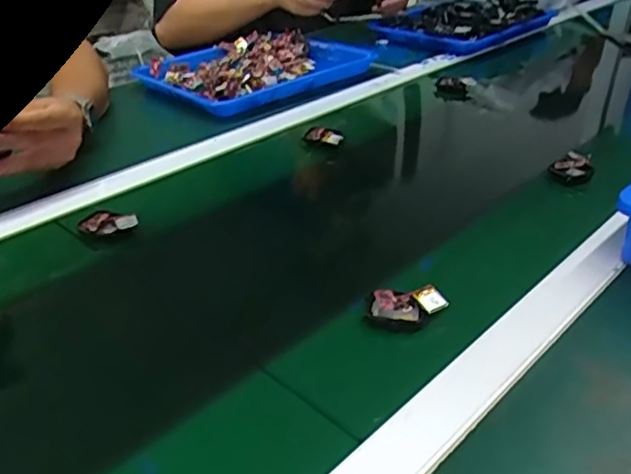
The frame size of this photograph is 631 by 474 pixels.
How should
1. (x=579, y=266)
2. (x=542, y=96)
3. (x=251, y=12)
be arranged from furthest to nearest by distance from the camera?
(x=542, y=96) > (x=251, y=12) > (x=579, y=266)

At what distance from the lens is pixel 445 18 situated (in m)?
1.121

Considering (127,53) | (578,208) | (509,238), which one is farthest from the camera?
(127,53)

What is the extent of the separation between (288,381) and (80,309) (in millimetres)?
966

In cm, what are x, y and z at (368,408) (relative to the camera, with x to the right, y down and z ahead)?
(3.4, 11.0, 39.3)

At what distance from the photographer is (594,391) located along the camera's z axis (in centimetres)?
40.4

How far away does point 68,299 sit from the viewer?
1225mm

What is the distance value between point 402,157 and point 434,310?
2.130 meters

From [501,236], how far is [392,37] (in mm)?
459

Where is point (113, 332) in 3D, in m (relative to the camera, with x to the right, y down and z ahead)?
(-0.426, 0.202, 1.289)

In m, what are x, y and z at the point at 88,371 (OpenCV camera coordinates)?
(-0.467, 0.275, 1.254)

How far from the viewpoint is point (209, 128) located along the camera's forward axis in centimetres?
85.9

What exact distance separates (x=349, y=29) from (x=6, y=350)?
95.1cm

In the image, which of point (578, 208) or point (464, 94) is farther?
point (464, 94)

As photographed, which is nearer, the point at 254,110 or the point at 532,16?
the point at 254,110

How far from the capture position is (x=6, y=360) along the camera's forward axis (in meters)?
1.131

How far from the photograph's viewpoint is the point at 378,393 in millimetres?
401

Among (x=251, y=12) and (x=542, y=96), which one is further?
(x=542, y=96)

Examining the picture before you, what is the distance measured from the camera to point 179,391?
1.374 meters

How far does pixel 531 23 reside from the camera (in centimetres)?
121.0

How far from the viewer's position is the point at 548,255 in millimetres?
847

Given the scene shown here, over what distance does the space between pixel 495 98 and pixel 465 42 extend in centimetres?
43.7

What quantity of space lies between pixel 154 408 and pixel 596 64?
1314mm
